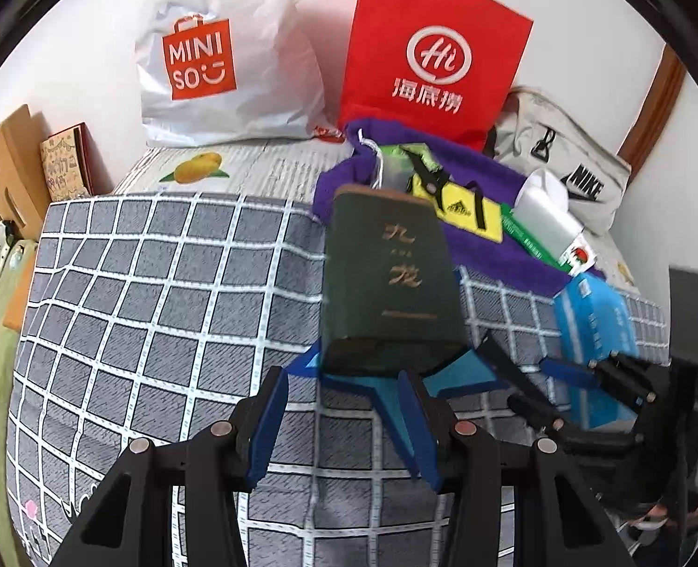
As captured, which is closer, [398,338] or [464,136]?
[398,338]

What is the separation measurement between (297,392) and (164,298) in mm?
124

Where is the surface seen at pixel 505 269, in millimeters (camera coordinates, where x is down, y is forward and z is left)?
(-15, 246, -150)

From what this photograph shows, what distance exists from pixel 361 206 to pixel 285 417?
143 millimetres

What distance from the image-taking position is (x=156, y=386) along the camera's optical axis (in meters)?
0.148

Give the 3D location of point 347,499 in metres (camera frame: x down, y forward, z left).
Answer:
(0.125, 0.132, 0.000)

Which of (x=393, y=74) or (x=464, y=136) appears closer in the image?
(x=393, y=74)

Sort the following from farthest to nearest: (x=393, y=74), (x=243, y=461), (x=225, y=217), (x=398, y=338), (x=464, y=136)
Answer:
(x=464, y=136) → (x=393, y=74) → (x=225, y=217) → (x=398, y=338) → (x=243, y=461)

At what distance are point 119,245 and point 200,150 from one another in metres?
0.175

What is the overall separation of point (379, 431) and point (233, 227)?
191 millimetres

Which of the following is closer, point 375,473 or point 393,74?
point 375,473

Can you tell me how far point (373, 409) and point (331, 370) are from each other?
38mm

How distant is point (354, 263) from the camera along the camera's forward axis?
15.8 centimetres

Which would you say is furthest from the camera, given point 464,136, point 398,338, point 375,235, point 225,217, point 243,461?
point 464,136

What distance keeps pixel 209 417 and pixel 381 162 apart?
0.908 ft

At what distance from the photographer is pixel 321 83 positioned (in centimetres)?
31.7

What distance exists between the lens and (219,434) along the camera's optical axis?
6.9 cm

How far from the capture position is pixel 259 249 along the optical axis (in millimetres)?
215

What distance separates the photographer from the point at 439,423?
0.078 m

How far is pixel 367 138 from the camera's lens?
1.079 ft

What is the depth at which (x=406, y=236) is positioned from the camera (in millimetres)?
177

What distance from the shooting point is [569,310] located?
232 millimetres

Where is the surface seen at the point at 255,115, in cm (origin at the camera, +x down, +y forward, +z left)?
(-19.9, 28.2, 10.8)
